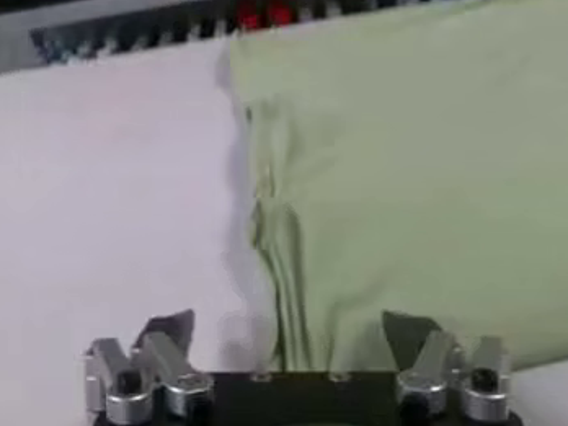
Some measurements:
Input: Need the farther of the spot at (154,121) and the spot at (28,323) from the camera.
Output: Farther: the spot at (154,121)
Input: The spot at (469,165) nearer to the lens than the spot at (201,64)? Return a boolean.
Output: True
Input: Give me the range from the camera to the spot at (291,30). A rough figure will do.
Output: Looks like 0.58 m.
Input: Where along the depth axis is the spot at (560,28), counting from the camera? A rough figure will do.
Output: Roughly 0.50 m.
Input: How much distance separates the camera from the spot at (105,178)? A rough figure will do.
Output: 0.41 m, roughly.
